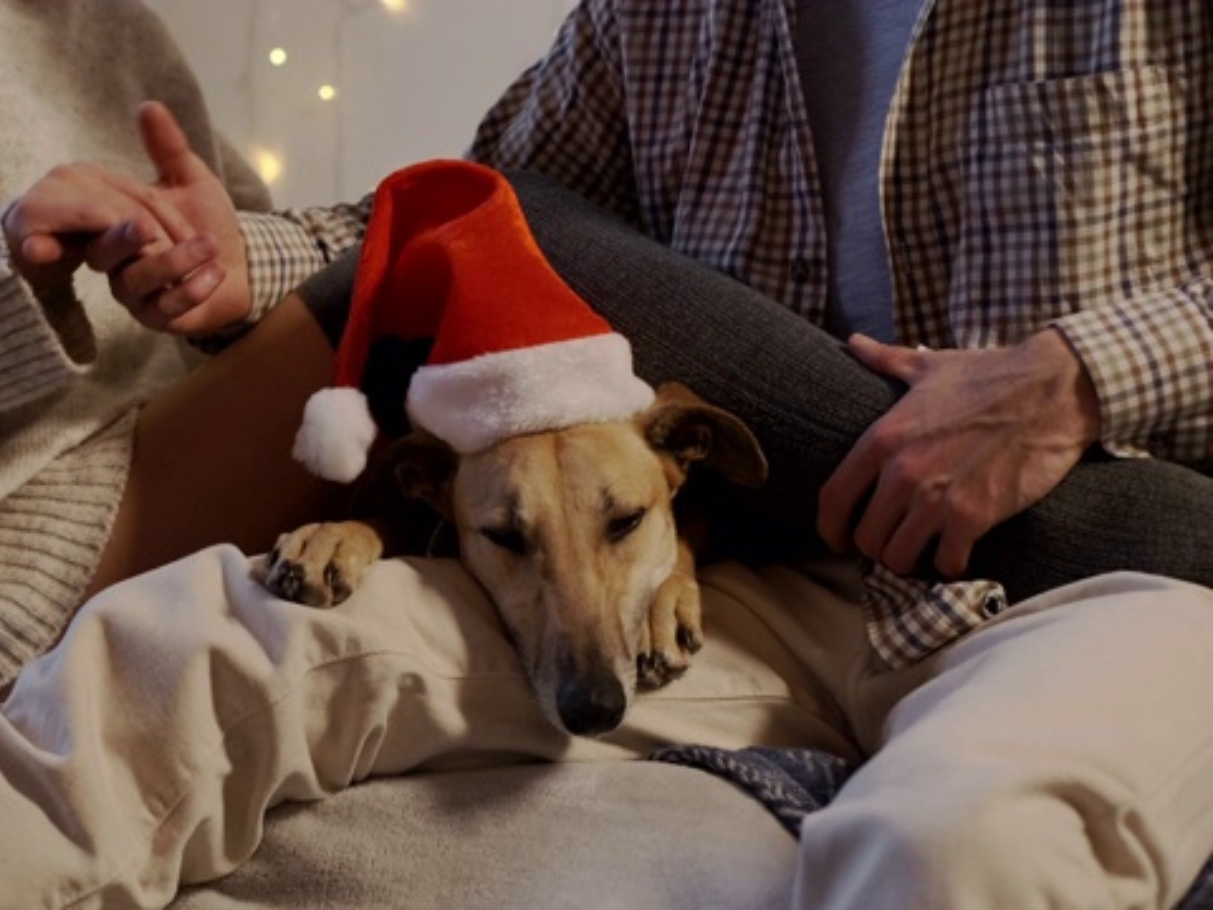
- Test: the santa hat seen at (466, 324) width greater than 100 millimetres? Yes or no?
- Yes.
